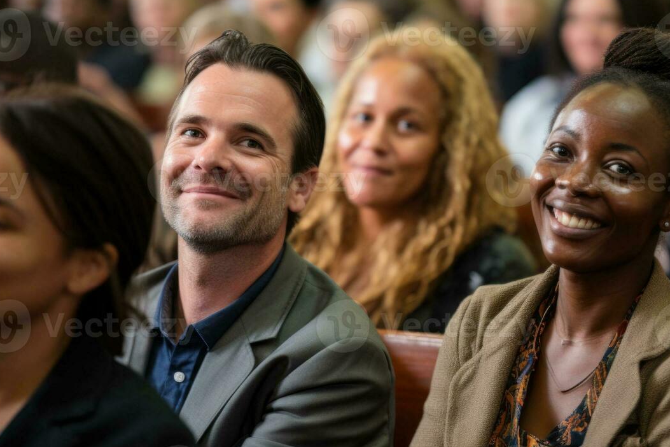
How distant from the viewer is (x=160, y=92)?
5.52 meters

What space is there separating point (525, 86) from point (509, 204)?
8.66 ft

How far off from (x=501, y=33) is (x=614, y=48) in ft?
12.5

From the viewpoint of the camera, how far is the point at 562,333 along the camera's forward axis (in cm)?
176

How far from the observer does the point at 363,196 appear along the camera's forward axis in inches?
109

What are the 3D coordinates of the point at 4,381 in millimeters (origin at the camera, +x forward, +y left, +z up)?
(1496, 448, -214)

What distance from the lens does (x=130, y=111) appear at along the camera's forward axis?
4.25 m

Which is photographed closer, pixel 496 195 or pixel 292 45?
pixel 496 195

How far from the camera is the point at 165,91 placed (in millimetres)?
5480

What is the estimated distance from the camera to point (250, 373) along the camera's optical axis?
1.83 meters

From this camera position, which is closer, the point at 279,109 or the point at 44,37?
the point at 279,109

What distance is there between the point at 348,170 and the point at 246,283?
0.94 metres

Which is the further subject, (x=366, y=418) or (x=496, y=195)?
(x=496, y=195)

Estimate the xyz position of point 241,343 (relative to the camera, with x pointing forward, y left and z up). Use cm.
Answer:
(188, 16, -21)

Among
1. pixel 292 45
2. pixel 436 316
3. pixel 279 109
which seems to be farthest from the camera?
pixel 292 45

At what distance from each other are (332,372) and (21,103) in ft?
2.16

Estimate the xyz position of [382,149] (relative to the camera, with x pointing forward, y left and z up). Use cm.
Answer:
(276, -12, 19)

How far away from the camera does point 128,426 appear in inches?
56.2

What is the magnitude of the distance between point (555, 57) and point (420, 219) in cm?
177

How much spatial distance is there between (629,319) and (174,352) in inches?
31.5

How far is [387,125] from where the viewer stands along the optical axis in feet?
9.16

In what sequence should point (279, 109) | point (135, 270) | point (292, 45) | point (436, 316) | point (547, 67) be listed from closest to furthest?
1. point (135, 270)
2. point (279, 109)
3. point (436, 316)
4. point (547, 67)
5. point (292, 45)

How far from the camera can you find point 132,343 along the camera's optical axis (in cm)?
202
